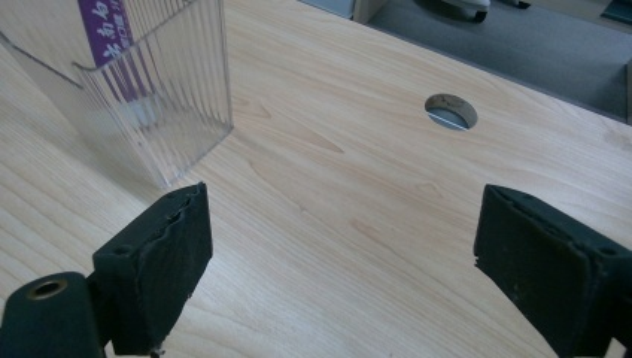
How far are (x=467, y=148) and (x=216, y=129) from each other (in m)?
0.209

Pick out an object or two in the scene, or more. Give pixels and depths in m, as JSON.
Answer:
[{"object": "box", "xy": [160, 112], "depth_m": 0.187}]

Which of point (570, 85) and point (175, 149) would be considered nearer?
point (175, 149)

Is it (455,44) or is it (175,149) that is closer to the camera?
(175,149)

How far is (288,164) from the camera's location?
0.834 ft

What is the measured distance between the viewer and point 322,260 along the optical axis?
21.1cm

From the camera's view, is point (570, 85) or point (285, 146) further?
point (570, 85)

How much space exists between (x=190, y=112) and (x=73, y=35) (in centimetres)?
10.4

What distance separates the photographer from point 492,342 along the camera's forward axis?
19.0 cm

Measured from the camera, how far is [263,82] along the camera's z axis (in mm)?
309

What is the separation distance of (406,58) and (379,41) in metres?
0.040

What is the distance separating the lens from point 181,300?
0.076 metres

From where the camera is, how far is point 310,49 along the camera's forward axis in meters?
0.346

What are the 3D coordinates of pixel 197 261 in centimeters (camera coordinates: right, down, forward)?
(-3.1, 2.2, 8.5)

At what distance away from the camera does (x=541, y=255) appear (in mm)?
70

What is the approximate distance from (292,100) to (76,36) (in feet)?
0.544

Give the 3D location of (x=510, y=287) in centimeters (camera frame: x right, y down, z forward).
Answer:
(4.9, 2.7, 8.1)

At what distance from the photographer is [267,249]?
8.36 inches
